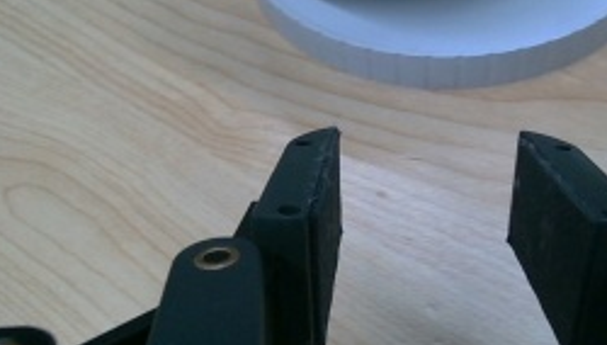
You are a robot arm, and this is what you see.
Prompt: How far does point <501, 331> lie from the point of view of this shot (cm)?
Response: roughly 12.9 cm

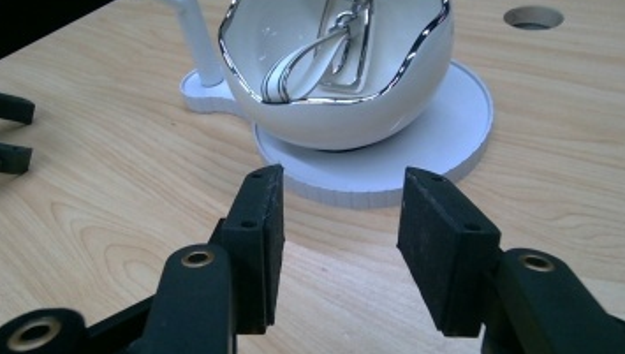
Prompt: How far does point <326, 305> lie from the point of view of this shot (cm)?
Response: roughly 19.2 cm

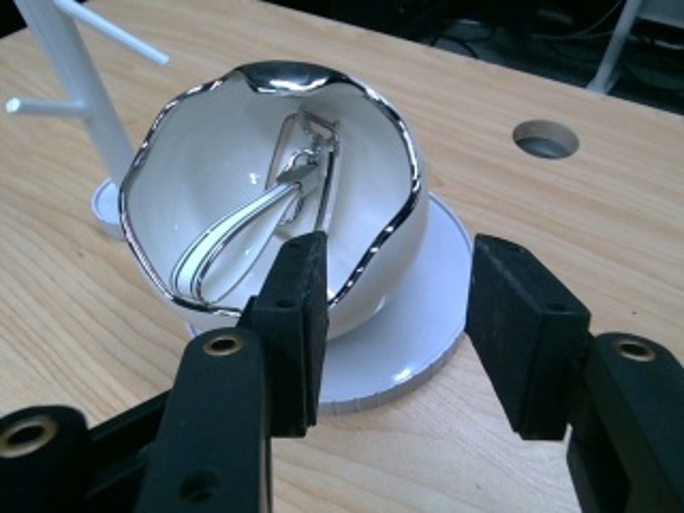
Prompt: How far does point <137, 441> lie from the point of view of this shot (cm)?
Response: roughly 6.7 cm

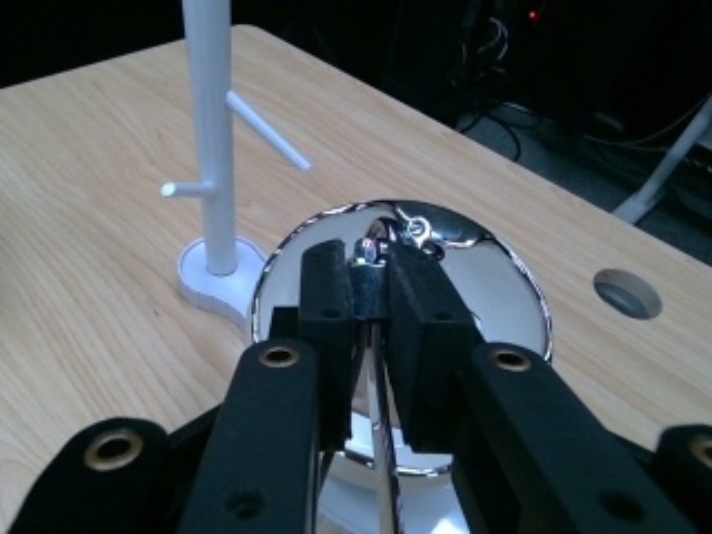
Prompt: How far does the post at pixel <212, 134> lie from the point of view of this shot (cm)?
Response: roughly 24.1 cm

